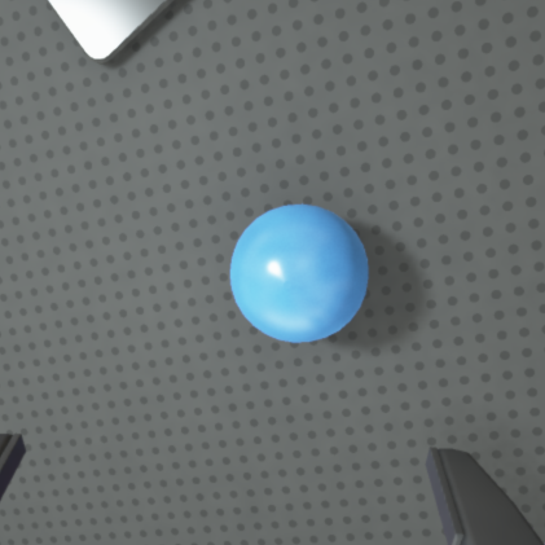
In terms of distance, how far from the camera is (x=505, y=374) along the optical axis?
0.940 feet

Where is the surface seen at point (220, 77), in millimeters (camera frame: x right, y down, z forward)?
(-27, -103, 294)

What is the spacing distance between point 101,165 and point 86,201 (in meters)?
0.02

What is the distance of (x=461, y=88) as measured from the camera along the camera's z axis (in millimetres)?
272

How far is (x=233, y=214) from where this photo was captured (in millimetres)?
303

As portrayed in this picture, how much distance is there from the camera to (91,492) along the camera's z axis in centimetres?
34.7

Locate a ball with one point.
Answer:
(299, 273)

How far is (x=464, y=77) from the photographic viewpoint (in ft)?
0.89

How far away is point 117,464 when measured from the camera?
1.117ft

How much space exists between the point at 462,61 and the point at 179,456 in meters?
0.27

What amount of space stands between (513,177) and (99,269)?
0.23 metres

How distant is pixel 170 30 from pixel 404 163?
0.14 meters

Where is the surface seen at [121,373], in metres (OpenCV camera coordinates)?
(-0.092, 0.061, 0.331)

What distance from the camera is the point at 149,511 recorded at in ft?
1.12

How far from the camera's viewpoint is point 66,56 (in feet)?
1.01
